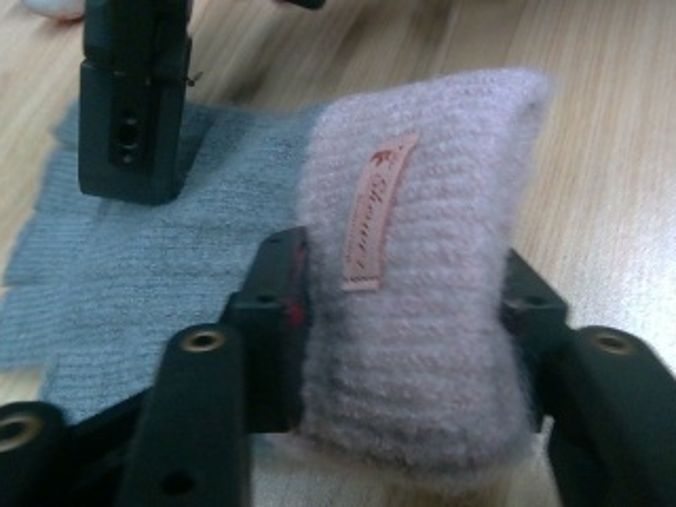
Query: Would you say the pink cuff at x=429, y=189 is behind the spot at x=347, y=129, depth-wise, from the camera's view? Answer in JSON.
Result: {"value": false}
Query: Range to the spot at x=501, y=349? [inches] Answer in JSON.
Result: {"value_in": 3.0}
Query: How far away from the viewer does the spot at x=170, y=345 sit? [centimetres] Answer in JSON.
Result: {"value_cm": 7.0}
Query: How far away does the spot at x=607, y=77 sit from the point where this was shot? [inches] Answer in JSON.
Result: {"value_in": 5.3}
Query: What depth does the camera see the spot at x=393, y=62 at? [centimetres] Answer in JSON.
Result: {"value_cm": 16.0}
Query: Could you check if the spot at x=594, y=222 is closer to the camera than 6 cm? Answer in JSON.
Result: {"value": false}
